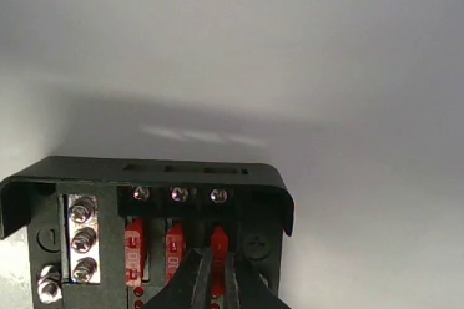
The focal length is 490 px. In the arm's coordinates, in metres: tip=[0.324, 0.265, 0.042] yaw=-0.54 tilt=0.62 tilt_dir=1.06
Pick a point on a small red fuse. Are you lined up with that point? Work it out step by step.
Small red fuse: pixel (136, 232)
Where the gripper would land, going straight down: (213, 229)
Offset right in the picture ≈ -0.022 m
Offset up in the picture ≈ 0.009 m
Picture right, in the arm's axes = (cos(yaw), sin(yaw)) = (cos(-0.54), sin(-0.54)) = (0.858, -0.514)
Picture up, in the arm's axes = (-sin(yaw), cos(yaw)) = (0.514, 0.858)
Move = offset right × picture right + offset up × picture up = -0.022 × (0.858, -0.514) + 0.009 × (0.514, 0.858) = (-0.014, 0.019) m
Goal = tip + move = (0.324, 0.265) + (-0.014, 0.019) = (0.310, 0.284) m
Distance to move = √((-0.014)² + 0.019²) = 0.024 m
Lined up (within 0.02 m)? 0.024 ≥ 0.02, so no
